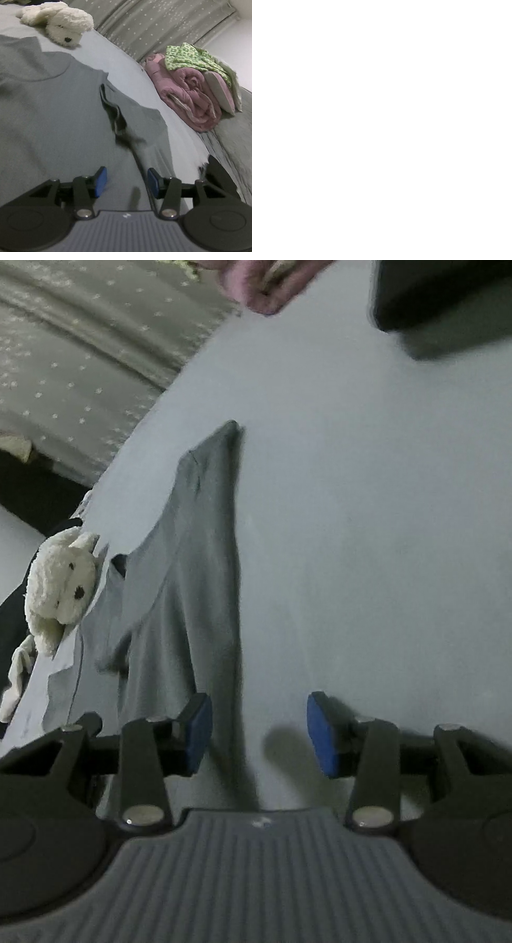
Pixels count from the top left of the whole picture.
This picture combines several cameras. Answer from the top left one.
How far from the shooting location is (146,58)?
197.8 cm

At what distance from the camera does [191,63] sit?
775 millimetres

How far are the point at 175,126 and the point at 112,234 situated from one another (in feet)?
1.863

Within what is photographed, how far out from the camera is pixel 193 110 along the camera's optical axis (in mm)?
847

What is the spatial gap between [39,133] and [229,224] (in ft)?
0.516

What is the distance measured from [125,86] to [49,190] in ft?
1.281

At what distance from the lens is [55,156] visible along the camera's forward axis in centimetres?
12.1

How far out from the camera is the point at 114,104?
247 mm

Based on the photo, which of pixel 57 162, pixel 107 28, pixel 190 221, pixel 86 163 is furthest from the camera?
pixel 107 28

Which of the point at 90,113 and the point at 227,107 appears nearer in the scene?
the point at 90,113

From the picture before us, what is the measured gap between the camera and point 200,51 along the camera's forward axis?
2.915ft

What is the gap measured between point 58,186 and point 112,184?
0.245ft

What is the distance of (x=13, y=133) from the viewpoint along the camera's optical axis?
0.099m

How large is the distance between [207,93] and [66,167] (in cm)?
92.7

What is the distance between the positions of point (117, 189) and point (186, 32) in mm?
2430

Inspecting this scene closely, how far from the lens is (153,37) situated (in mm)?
1842

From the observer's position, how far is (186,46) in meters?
0.919

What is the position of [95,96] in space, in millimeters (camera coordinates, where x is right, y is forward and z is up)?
(-53, 245, 51)

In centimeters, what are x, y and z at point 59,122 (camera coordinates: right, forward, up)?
(-7.5, 15.1, 0.5)

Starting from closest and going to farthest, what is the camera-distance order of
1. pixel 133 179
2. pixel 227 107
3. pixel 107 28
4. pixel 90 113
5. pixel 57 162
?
pixel 57 162 < pixel 133 179 < pixel 90 113 < pixel 227 107 < pixel 107 28

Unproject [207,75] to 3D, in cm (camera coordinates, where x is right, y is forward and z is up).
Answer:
(49.3, 74.2, 31.5)

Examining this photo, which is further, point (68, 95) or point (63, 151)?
point (68, 95)

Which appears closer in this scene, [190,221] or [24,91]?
[190,221]
